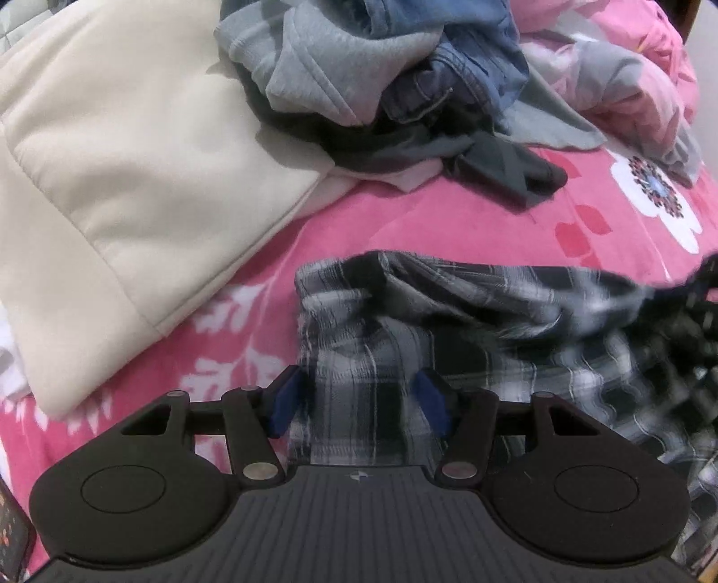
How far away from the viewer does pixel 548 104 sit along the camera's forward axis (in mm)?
371

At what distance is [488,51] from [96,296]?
342mm

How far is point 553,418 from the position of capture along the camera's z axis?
3.16 inches

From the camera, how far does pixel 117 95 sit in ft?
0.433

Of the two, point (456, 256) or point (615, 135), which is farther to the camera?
point (615, 135)

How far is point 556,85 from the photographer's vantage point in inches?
14.16

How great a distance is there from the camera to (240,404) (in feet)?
0.288

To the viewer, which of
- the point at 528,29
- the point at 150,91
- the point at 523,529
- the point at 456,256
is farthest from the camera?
the point at 528,29

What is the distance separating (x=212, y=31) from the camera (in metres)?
0.157

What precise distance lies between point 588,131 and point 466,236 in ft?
1.098

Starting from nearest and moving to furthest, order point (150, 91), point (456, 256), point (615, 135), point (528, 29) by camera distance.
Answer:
point (150, 91) → point (456, 256) → point (528, 29) → point (615, 135)

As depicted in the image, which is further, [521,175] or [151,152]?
[521,175]

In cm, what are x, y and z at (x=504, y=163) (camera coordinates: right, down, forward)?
(12.8, -11.9, 26.8)

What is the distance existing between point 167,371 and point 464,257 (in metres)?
0.208

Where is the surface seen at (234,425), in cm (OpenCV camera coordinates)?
(-3.3, 3.4, 7.7)

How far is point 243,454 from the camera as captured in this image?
0.066m

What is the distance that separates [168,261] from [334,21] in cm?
15.5

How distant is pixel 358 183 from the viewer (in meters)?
0.248

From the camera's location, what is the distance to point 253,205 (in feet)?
0.562

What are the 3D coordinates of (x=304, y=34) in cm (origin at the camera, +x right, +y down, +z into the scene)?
(-3.0, -13.4, 13.1)

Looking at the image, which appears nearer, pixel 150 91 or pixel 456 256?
pixel 150 91

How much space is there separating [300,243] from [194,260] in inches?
3.00

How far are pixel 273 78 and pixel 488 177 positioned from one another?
0.639 ft
